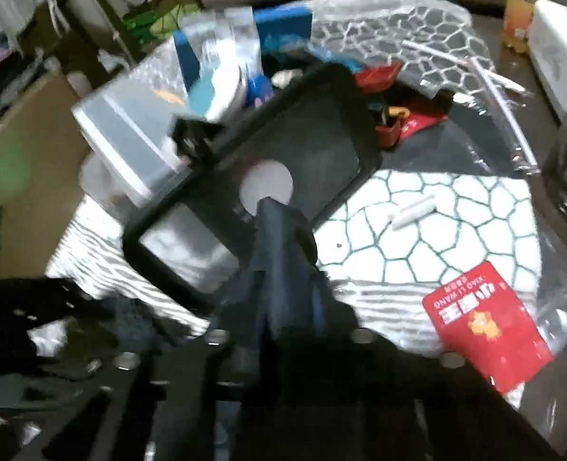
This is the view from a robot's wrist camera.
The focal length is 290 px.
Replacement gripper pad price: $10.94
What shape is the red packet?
The red packet is roughly rectangular.
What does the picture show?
A dark gripper reaches over a patterned surface with a black-framed object, a red packet and a pile of assorted small items.
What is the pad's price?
The replacement gripper pad costs $10.94.
Tell me the distance between the surface at <442, 24> and the black phone case seen at <251, 186>. Answer in centimeters. Number only.
37.3
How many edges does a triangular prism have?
Nine edges
Is the surface at <405, 23> nearer the camera than the point seen at <455, 221> is? Reply YES or NO.
NO
what's the real distance the surface at <405, 23> to the red packet seen at <486, 324>
Answer in centimeters. Number only.
41.0
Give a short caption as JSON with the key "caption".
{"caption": "A dark gripper over a cluttered patterned surface"}
